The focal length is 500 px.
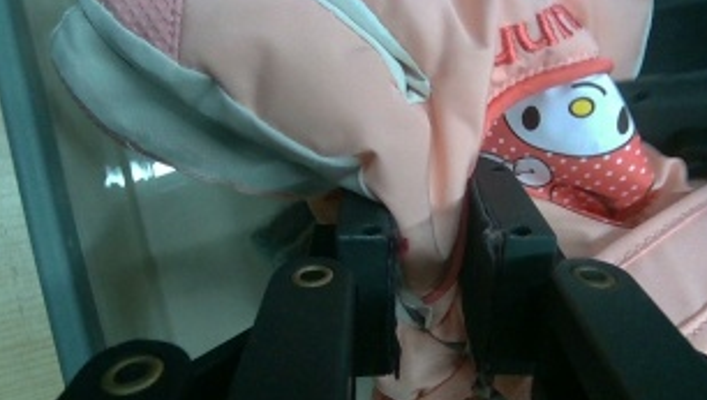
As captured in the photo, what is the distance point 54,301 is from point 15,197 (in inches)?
3.96

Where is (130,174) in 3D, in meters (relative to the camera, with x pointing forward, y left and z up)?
(0.170, 0.074, 0.009)

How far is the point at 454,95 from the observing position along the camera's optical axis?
8.0 centimetres

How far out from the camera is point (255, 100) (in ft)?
0.24

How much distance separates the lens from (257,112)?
2.96 inches

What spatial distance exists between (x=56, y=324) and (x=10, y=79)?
0.127ft

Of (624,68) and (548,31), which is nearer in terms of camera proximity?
(548,31)

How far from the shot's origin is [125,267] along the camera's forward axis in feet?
0.52

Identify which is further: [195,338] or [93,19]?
[195,338]

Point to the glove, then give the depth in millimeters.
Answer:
(350, 45), 74 millimeters

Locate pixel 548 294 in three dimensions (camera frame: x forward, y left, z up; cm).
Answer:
(6.9, -2.7, -1.3)

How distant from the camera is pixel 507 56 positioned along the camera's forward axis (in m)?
0.08

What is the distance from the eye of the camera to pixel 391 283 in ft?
0.26

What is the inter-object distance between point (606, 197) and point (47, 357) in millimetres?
159

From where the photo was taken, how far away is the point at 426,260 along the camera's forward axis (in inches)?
3.47

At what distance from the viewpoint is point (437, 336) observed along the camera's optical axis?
0.313 feet

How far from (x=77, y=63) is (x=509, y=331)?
77 mm

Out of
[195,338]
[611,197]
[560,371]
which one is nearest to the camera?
[560,371]
